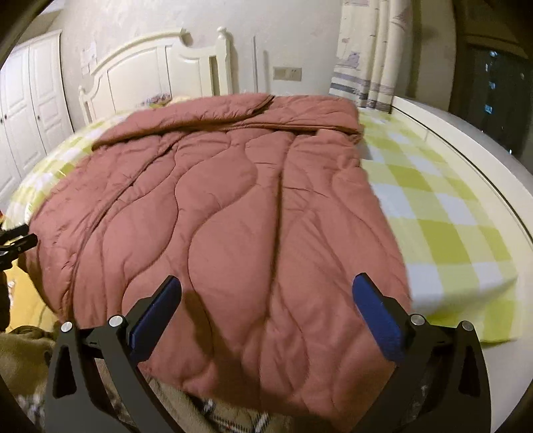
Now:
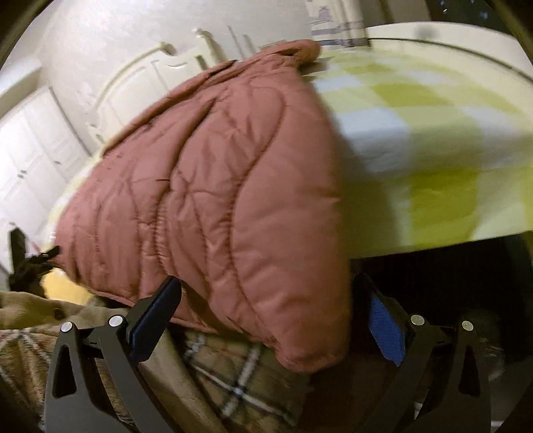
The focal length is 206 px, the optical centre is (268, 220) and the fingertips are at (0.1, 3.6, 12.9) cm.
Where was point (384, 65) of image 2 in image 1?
[419, 173]
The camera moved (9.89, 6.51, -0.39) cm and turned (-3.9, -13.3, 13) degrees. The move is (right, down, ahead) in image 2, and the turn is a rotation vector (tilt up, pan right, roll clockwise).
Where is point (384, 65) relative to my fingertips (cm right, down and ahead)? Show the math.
In image 1: (419, 173)
Lens distortion: too large to triangulate
Depth by eye ≈ 16.3 cm
Right of the camera ≈ 13.8 cm
Down from the camera ≈ -18.5 cm
Offset = (right, down, depth) - fingertips = (13.8, -18.5, 16.3) - (0.1, 3.6, 12.9) = (13.7, -22.1, 3.4) cm
Would the fingertips close on that exact spot? no
